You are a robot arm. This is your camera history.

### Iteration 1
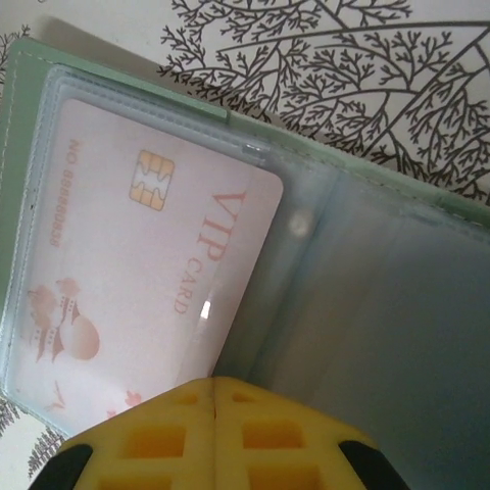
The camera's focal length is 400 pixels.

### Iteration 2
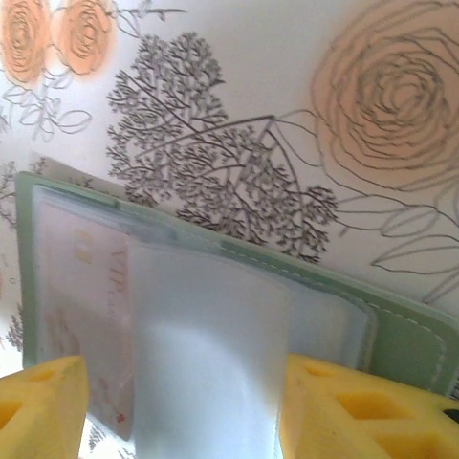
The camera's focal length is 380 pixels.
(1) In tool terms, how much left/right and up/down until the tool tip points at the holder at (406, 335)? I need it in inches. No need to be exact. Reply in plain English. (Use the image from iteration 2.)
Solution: 2 in to the right and 1 in up, roughly.
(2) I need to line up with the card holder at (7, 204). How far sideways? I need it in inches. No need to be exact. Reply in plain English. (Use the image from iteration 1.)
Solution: My estimate is 2 in to the left.
